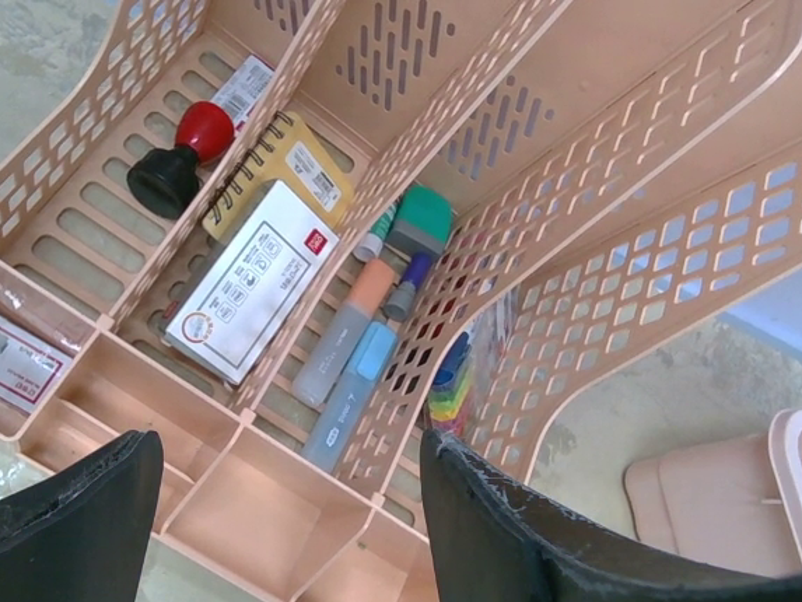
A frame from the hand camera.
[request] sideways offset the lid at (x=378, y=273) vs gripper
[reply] Right: 4.9 cm
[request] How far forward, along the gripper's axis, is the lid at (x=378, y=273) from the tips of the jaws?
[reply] 23.9 cm
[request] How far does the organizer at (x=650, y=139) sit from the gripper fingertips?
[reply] 24.4 cm
